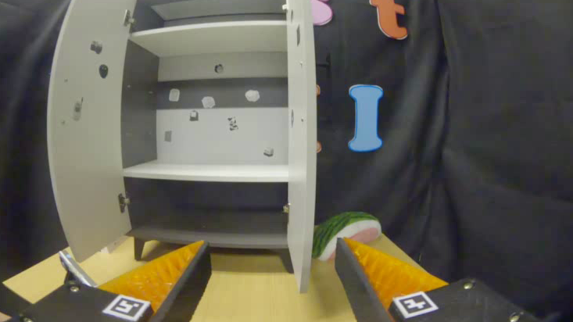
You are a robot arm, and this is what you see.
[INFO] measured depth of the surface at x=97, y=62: 42.0 cm
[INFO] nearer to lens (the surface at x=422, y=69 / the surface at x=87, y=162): The surface at x=87, y=162
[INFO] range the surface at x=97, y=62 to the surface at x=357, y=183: 105.1 cm
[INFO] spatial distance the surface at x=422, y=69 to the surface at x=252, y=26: 83.8 cm
